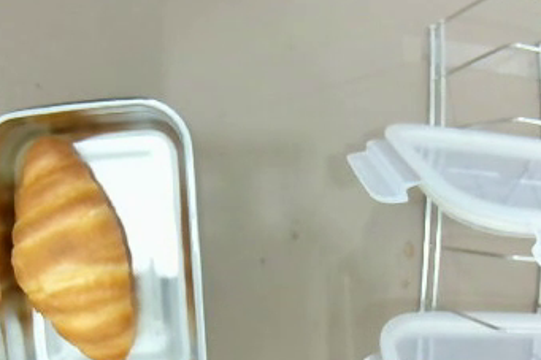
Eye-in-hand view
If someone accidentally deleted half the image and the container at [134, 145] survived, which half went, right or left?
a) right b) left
a
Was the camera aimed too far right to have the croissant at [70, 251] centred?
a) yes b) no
a
